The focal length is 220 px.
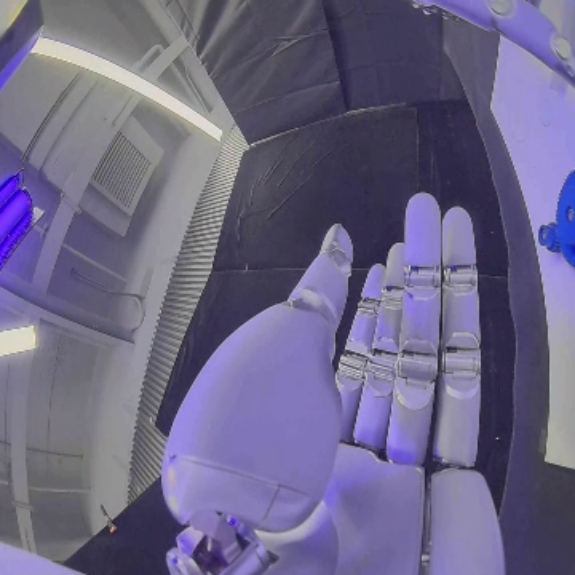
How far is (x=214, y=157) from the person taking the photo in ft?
6.217

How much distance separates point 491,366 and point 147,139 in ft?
9.619

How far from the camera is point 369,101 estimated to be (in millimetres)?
971

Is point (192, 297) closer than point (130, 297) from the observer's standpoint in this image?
Yes

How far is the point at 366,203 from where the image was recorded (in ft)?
2.716

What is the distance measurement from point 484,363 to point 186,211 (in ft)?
6.814

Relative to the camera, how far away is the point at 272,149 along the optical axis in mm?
1343

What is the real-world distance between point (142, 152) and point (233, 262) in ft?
5.809

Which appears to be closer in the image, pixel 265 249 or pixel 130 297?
pixel 265 249

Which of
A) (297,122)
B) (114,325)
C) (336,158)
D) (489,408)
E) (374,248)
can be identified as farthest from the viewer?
(114,325)

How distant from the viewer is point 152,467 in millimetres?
1076

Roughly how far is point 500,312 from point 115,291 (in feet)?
8.338

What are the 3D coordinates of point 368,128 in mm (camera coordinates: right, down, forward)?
(387, -655, 954)

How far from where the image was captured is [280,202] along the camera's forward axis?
1122 millimetres

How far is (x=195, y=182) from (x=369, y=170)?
1.601 meters

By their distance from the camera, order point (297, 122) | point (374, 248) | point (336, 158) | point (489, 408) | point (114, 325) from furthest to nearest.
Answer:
point (114, 325) > point (297, 122) > point (336, 158) > point (374, 248) > point (489, 408)

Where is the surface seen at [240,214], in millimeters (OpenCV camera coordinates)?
(-288, -355, 1294)

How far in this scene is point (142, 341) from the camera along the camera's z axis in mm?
1496

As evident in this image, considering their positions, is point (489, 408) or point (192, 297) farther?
point (192, 297)

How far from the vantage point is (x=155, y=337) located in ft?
4.734

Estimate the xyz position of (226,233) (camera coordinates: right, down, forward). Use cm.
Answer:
(-38.1, -26.8, 131.7)

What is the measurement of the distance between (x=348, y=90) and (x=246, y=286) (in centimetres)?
98.9

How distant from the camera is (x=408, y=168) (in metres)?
0.762
